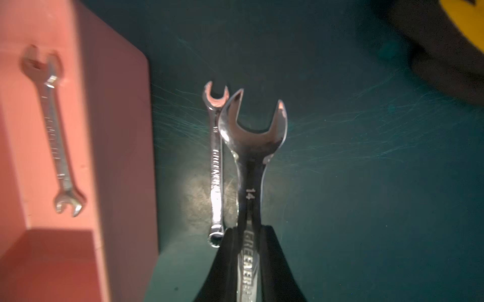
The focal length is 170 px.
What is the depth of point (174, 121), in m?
0.171
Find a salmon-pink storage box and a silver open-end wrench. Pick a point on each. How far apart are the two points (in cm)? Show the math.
Salmon-pink storage box: pixel (84, 258), depth ≈ 18.8 cm
Silver open-end wrench: pixel (214, 104), depth ≈ 16.7 cm
Offset across the image ≈ 21.4 cm
Depth offset = 18.8 - 16.7 = 2.1 cm
Total distance = √(offset across the image² + depth offset²) = √(21.4² + 2.1²) = 21.5 cm
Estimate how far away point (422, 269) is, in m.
0.219
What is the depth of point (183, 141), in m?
0.176
